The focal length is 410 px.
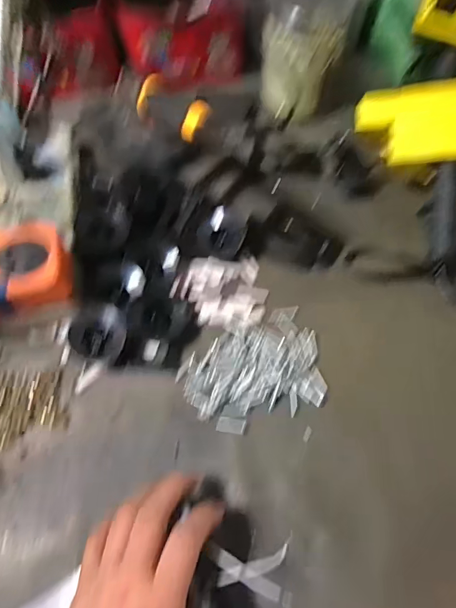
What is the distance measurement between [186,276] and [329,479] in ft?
0.696

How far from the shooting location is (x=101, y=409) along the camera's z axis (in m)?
0.336

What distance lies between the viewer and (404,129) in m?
0.371

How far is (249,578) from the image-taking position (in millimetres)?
249

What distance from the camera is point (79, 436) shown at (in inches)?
13.00

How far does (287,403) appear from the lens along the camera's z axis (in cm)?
33.2

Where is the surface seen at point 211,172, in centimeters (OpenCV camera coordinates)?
(-1.7, -14.1, 44.4)

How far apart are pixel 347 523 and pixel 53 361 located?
26.9cm

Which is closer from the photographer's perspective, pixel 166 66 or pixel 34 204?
pixel 34 204

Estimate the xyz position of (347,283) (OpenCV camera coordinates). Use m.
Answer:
(0.114, -0.019, 0.386)

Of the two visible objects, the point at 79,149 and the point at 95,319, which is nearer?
the point at 95,319

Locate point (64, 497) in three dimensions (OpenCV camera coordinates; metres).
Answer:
(-0.122, 0.145, 0.309)

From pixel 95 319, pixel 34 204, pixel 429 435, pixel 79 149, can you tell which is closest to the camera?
pixel 429 435

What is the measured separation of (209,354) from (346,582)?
193 mm

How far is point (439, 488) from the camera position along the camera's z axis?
30.4 centimetres

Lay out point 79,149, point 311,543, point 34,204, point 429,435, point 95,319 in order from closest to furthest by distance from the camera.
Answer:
point 311,543
point 429,435
point 95,319
point 34,204
point 79,149

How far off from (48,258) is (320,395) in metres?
0.244

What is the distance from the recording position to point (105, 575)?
0.240 meters

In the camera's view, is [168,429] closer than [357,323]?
Yes

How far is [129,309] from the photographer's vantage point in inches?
13.86

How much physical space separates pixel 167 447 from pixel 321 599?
0.151 metres

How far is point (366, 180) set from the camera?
43.0cm

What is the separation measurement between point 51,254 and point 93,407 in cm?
12.7
